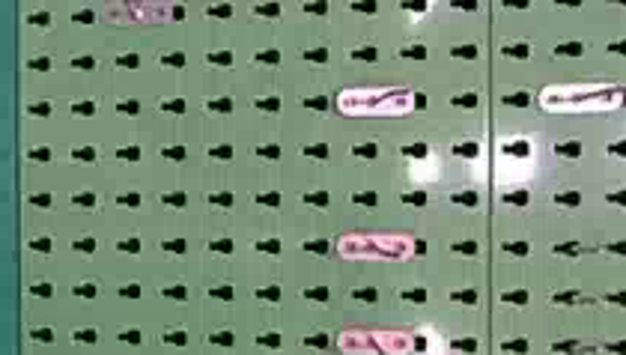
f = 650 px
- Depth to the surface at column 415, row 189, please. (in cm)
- Around 68.6 cm
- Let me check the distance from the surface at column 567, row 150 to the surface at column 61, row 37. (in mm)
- Around 545 mm
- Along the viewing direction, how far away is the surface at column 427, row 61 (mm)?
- Around 689 mm
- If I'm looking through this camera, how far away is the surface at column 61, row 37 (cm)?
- Around 66.6 cm
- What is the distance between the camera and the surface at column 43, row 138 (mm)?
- Around 663 mm
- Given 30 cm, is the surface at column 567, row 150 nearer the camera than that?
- No
